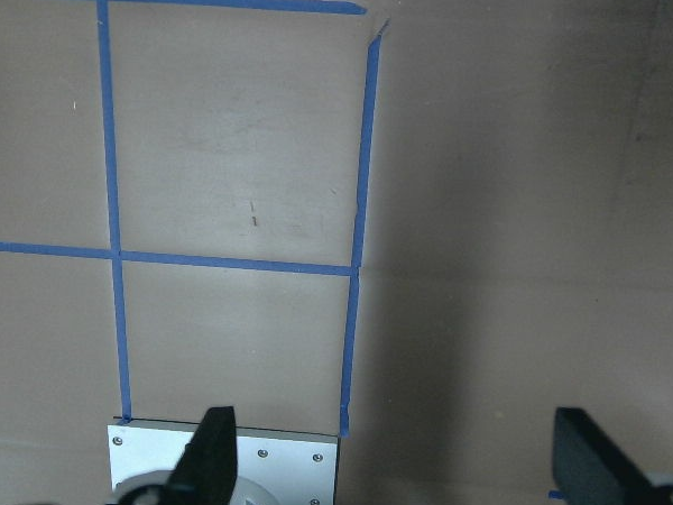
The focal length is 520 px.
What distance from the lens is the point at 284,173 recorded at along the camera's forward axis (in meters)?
0.48

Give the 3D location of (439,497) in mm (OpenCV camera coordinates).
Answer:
(114, 273, 577)

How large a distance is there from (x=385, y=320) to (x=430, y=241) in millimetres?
92

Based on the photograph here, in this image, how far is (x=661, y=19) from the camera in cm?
43.5

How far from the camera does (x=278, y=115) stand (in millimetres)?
470

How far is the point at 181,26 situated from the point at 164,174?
0.13 metres

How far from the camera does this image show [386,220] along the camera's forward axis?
1.617 feet

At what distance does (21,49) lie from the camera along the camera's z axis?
46.3cm

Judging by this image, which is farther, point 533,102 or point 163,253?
point 163,253

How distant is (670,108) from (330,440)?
45.9cm

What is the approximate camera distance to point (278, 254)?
1.661 feet

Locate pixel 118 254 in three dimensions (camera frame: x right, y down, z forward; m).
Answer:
(-0.215, 0.002, 0.513)

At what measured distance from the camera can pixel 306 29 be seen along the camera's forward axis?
0.45 metres

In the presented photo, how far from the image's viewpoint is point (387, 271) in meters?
0.51

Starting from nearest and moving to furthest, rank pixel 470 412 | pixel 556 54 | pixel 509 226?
pixel 556 54 < pixel 509 226 < pixel 470 412

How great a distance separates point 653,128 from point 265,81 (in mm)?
350

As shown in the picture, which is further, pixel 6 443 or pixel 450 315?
pixel 6 443

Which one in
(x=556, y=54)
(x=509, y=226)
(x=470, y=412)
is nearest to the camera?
(x=556, y=54)

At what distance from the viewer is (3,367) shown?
55.2 cm

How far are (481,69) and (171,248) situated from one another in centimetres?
33.3

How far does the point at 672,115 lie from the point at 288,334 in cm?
41.1

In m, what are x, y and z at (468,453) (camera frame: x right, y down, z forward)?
(0.143, 0.218, 0.560)
